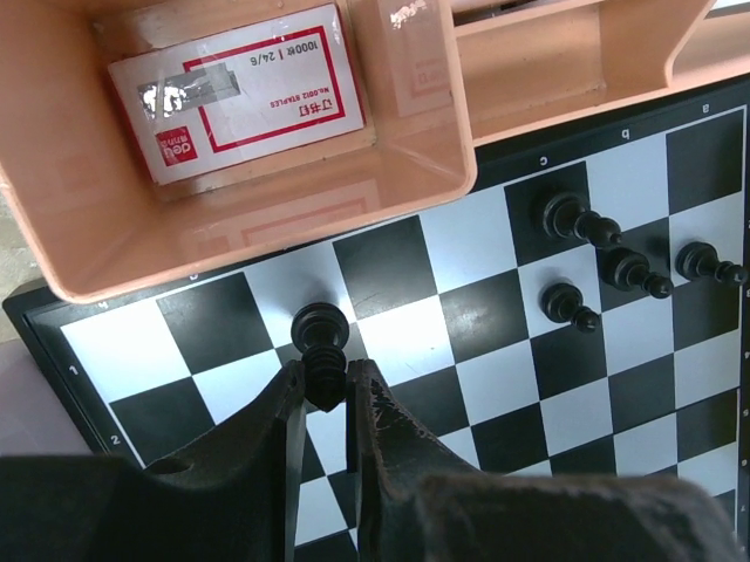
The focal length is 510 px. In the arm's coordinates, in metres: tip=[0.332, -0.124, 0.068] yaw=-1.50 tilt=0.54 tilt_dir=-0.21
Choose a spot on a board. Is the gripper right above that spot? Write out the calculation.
Board: pixel (625, 401)
Where the gripper would land: (334, 370)
Error right in the picture: about 0.133 m
Error up in the picture: about -0.045 m
Picture right, in the arm's axes = (cos(yaw), sin(yaw)) = (cos(-1.50), sin(-1.50)) = (0.071, -0.997)
Picture up, in the arm's axes = (-sin(yaw), cos(yaw)) = (0.997, 0.071)
Move = error right * picture right + error up * picture up = 0.133 * (0.071, -0.997) + (-0.045) * (0.997, 0.071) = (-0.035, -0.136) m
Target = tip + move = (0.332, -0.124) + (-0.035, -0.136) = (0.297, -0.260) m
Length of the move = sqrt((-0.035)^2 + (-0.136)^2) = 0.140 m
Lined up (within 0.02 m)? 0.140 >= 0.02, so no
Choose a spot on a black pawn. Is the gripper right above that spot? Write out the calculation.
Black pawn: pixel (696, 264)
Where the gripper would land: (334, 370)
Error right in the picture: about 0.143 m
Error up in the picture: about 0.020 m
Picture right, in the arm's axes = (cos(yaw), sin(yaw)) = (cos(-1.50), sin(-1.50)) = (0.071, -0.997)
Picture up, in the arm's axes = (-sin(yaw), cos(yaw)) = (0.997, 0.071)
Move = error right * picture right + error up * picture up = 0.143 * (0.071, -0.997) + 0.020 * (0.997, 0.071) = (0.030, -0.141) m
Target = tip + move = (0.332, -0.124) + (0.030, -0.141) = (0.362, -0.265) m
Length of the move = sqrt(0.030^2 + (-0.141)^2) = 0.144 m
Lined up (within 0.02 m)? 0.144 >= 0.02, so no
